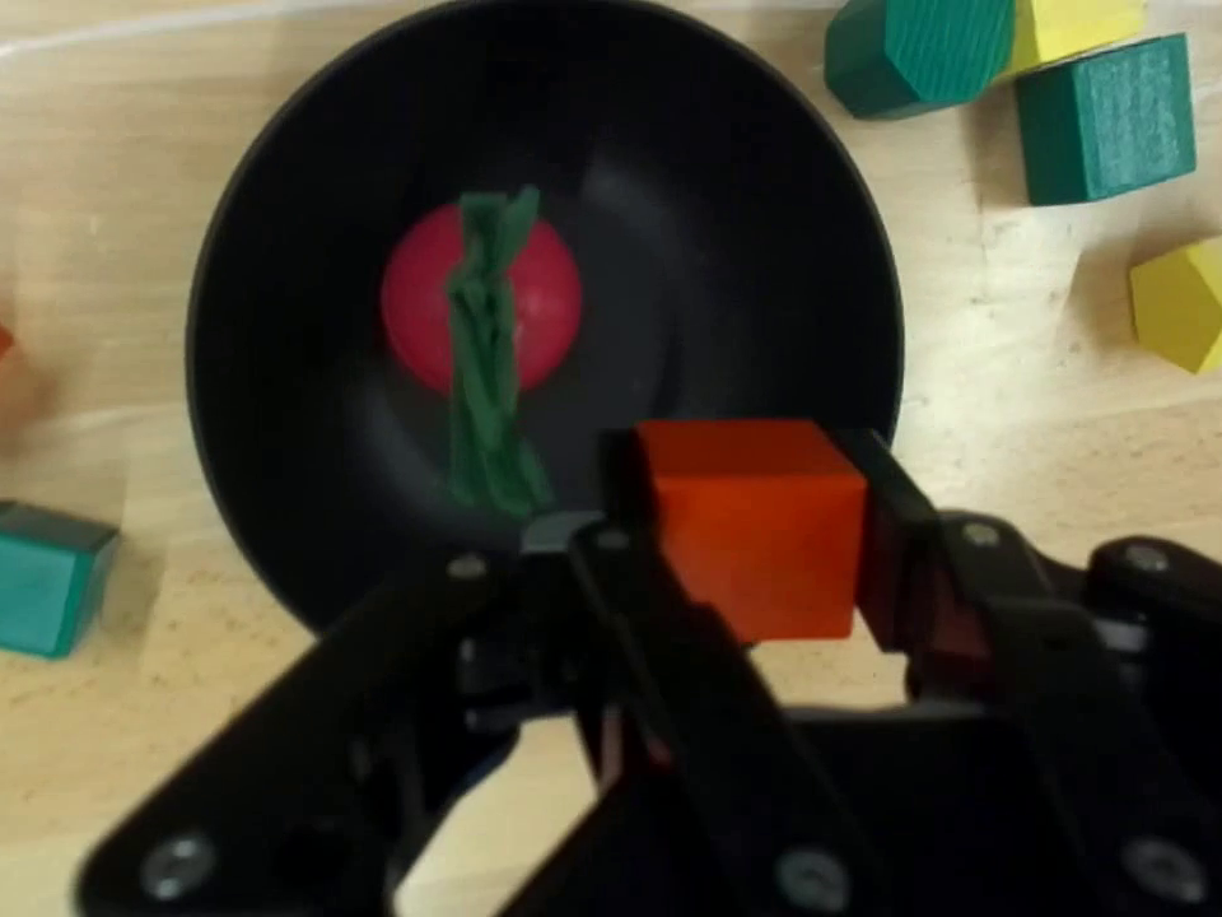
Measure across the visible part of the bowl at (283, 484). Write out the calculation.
Actual span ≈ 15.9 cm
Edge pixels: (187, 383), (850, 158)
Span in pixels = √((850 − 187)² + (383 − 158)²) = 700 px
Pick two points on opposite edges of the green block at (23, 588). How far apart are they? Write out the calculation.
Actual span ≈ 3.9 cm
Edge pixels: (8, 650), (43, 507)
Span in pixels = √((43 − 8)² + (650 − 507)²) = 147 px
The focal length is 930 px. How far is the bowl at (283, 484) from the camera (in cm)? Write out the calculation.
Depth = focal length × actual span / span in pixels = 930 × 15.9 / 700 = 21.1 cm
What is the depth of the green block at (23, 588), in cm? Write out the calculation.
Depth = focal length × actual span / span in pixels = 930 × 3.9 / 147 = 24.7 cm
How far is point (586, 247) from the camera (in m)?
0.28
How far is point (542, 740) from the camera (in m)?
0.31
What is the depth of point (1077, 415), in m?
0.32
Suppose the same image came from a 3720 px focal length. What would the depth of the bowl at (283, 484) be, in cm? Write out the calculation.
Depth = focal length × actual span / span in pixels = 3720 × 15.9 / 700 = 84.5 cm
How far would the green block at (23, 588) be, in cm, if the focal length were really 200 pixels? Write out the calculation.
Depth = focal length × actual span / span in pixels = 200 × 3.9 / 147 = 5.3 cm
